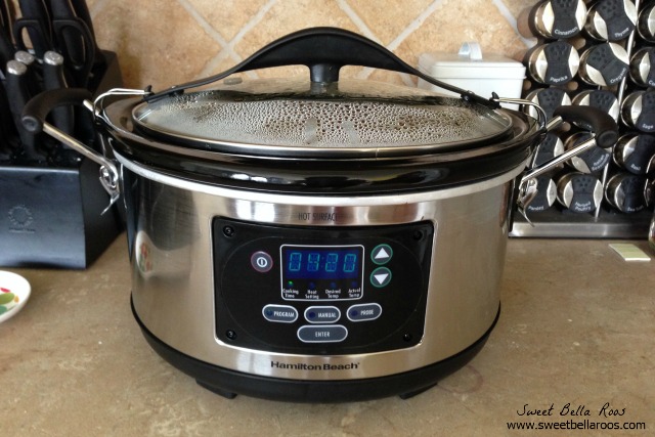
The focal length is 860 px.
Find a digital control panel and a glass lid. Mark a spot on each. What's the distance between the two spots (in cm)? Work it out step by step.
Digital control panel: at (321, 286), depth ≈ 61.5 cm
Glass lid: at (316, 119), depth ≈ 63.6 cm
Gap across the image ≈ 12.2 cm
Depth gap = 63.6 − 61.5 = 2.1 cm
Total distance = √(gap across the image² + depth gap²) = √(12.2² + 2.1²) = 12.4 cm
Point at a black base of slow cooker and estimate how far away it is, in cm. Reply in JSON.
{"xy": [310, 388], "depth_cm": 63.9}
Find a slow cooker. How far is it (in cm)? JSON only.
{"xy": [314, 220], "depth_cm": 59.6}
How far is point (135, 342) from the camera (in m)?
0.761
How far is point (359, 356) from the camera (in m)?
0.638
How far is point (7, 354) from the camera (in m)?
0.735
